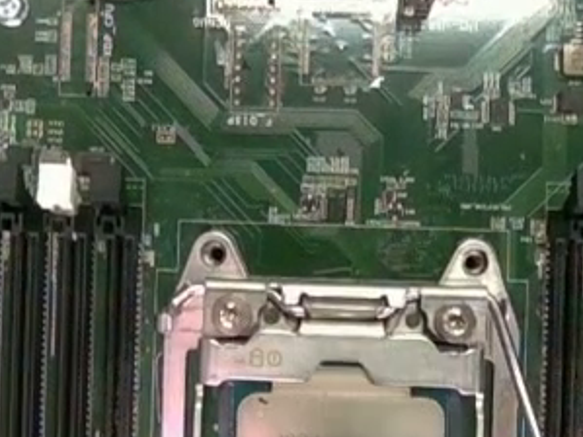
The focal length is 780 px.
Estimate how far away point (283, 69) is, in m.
0.168
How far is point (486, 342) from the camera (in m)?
0.163
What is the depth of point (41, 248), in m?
0.162
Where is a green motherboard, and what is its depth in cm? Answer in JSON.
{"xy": [279, 96], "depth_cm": 16.8}
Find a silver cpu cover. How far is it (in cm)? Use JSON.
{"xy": [361, 393], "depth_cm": 15.9}
